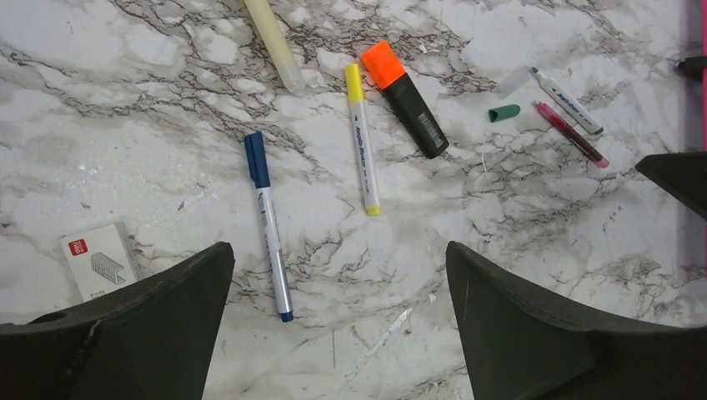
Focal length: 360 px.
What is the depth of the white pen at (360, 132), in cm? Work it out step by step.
Physical size ≈ 12.3 cm
Endpoints: (350, 64), (373, 215)
Apparent size = sqrt((373 - 350)^2 + (215 - 64)^2) = 153 px
Distance from the camera = focal length * physical size / apparent size = 360 * 12.3 / 153 = 28.9 cm
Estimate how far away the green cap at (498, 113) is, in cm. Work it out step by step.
Physical size ≈ 3.1 cm
Endpoints: (488, 116), (519, 109)
Apparent size = sqrt((519 - 488)^2 + (116 - 109)^2) = 32 px
Distance from the camera = focal length * physical size / apparent size = 360 * 3.1 / 32 = 34.9 cm
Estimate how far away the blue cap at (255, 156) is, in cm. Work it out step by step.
Physical size ≈ 3.9 cm
Endpoints: (252, 134), (261, 188)
Apparent size = sqrt((261 - 252)^2 + (188 - 134)^2) = 55 px
Distance from the camera = focal length * physical size / apparent size = 360 * 3.9 / 55 = 25.5 cm
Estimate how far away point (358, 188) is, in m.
0.296
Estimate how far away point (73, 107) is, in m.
0.228
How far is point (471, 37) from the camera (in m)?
0.343
